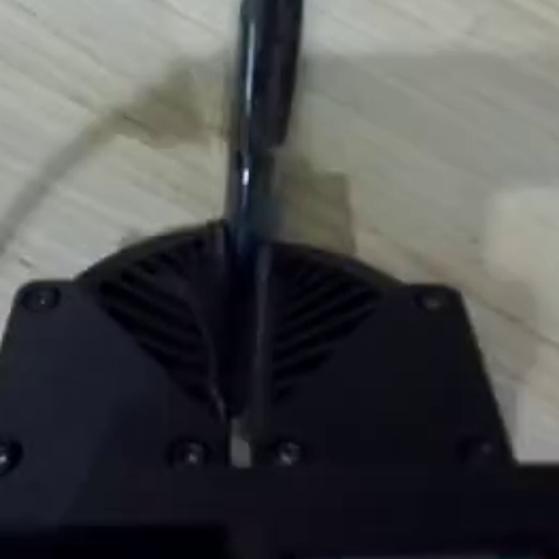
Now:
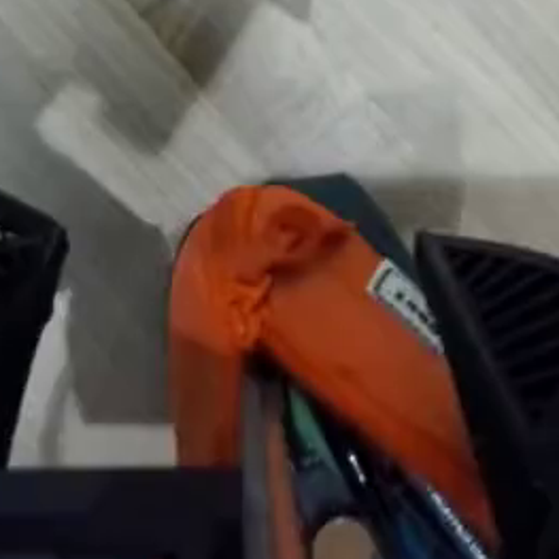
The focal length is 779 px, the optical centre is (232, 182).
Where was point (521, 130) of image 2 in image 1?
out of view
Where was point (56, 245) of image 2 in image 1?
on the gripper
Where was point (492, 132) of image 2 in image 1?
out of view
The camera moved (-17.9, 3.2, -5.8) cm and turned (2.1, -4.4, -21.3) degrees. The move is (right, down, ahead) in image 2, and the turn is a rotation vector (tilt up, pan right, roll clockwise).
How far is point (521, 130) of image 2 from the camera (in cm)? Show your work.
In image 1: out of view, so can't triangulate
Depth by eye ≈ 28.0 cm
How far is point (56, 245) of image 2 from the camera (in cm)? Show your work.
In image 1: it moves with the camera, so can't triangulate
Depth by eye ≈ 17.6 cm
